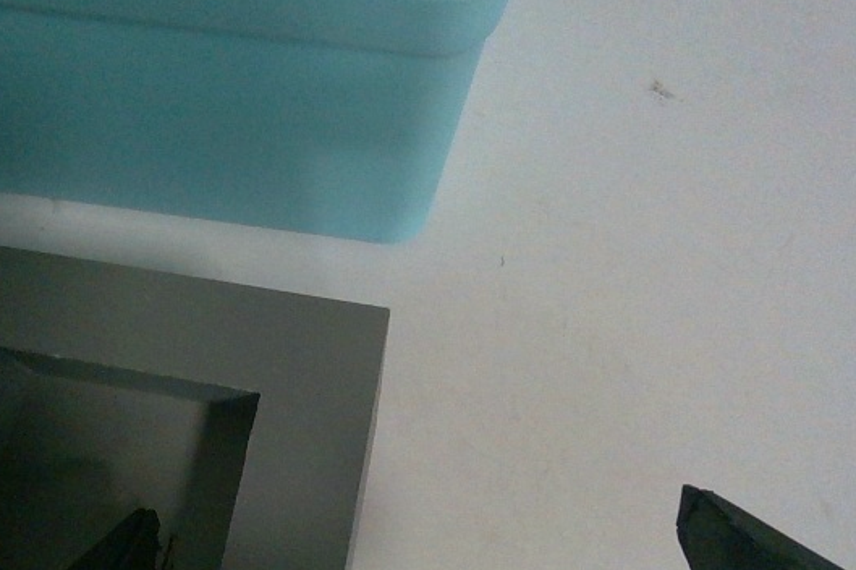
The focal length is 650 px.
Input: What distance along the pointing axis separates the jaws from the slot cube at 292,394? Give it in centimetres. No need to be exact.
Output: 2 centimetres
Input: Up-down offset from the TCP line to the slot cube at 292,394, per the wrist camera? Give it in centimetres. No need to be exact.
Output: 1 centimetre up
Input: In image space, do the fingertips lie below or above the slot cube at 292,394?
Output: Below
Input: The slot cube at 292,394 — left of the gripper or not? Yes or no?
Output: Yes
